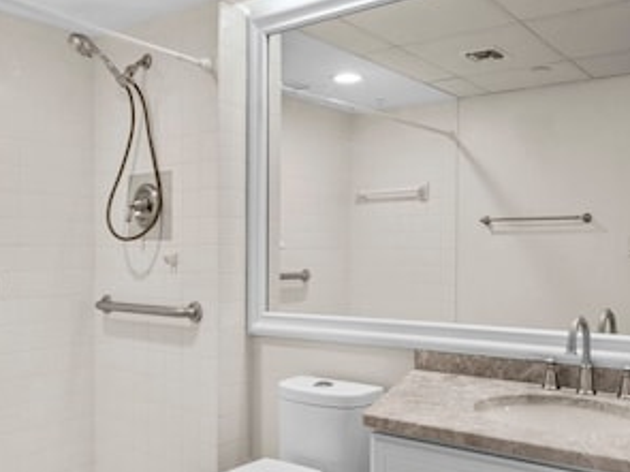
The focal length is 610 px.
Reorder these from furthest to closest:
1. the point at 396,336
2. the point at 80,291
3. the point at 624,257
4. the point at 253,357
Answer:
the point at 80,291 → the point at 253,357 → the point at 396,336 → the point at 624,257

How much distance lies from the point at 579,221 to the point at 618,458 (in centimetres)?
87

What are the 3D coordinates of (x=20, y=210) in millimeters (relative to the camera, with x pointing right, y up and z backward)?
(-1225, 108, -2818)

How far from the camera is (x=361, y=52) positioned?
90.9 inches

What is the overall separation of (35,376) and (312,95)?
1.71 meters

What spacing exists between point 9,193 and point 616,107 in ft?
7.94

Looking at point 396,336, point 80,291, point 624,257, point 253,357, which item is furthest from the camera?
point 80,291

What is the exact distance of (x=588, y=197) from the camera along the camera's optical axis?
176 centimetres

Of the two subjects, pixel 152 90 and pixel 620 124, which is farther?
pixel 152 90

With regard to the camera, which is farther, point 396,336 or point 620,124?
point 396,336

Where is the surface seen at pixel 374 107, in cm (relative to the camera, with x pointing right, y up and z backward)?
(24, 49, -234)

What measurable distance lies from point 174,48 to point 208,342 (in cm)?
125

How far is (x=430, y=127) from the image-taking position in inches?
85.1

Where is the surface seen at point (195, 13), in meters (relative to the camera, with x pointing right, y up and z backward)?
(-0.47, 0.91, -2.62)

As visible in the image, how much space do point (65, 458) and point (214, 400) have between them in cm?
93

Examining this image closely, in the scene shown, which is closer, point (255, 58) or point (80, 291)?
point (255, 58)

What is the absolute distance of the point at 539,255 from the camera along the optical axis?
185 centimetres

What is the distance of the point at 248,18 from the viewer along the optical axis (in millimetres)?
2532

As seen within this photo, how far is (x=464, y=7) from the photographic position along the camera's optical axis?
1974mm

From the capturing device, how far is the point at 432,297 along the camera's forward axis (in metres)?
2.07

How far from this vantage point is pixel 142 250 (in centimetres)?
279

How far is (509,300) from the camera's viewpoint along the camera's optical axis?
1.88m

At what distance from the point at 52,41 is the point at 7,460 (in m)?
1.81
